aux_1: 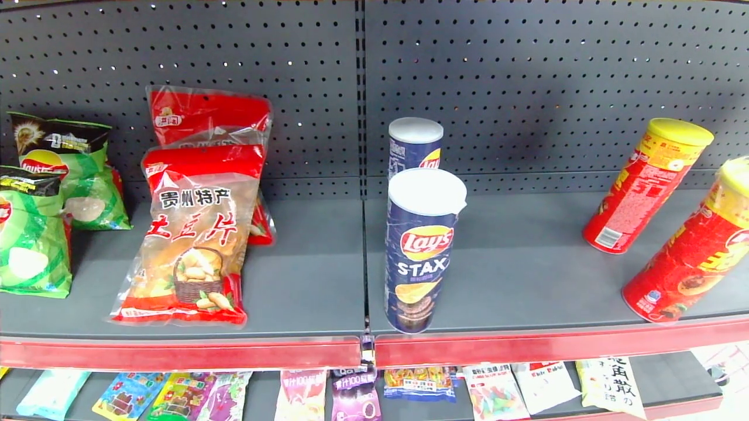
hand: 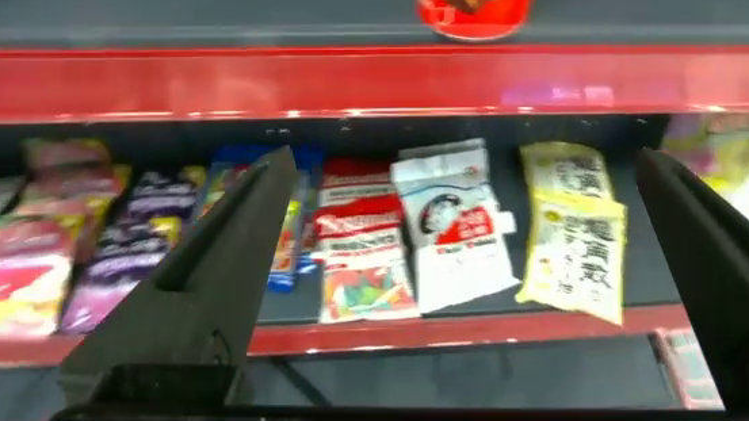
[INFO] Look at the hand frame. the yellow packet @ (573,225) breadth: 129 millimetres.
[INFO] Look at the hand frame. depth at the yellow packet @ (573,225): 647 millimetres.
